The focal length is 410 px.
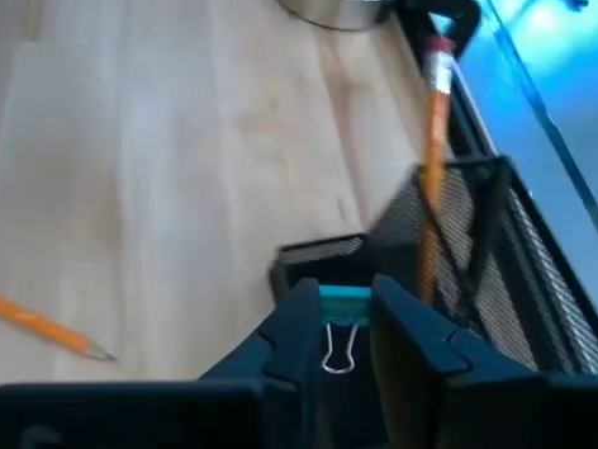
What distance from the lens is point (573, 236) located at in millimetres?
1448

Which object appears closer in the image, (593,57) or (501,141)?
(501,141)

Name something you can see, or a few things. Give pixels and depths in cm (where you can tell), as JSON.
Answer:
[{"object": "black mesh organizer", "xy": [502, 270]}, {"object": "teal binder clip", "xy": [345, 297], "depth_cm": 10.0}]

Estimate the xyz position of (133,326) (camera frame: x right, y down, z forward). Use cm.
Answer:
(-8.7, 5.4, 21.8)

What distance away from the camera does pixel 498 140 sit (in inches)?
63.47

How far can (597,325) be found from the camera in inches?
6.30

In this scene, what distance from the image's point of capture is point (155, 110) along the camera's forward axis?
28.7 centimetres

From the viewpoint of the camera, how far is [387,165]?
312 mm

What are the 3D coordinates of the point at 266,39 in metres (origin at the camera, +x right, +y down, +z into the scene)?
(-0.027, -0.155, 0.348)

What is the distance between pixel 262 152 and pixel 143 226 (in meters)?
0.095

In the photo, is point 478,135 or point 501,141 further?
point 501,141

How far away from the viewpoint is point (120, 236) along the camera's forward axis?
239mm

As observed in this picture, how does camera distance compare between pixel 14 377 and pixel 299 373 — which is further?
pixel 14 377

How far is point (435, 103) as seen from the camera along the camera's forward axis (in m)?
0.175

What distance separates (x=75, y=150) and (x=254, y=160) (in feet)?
0.366

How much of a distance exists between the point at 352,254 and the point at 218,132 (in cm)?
12.9

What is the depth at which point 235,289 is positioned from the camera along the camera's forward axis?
239 mm

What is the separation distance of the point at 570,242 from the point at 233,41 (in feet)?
4.946
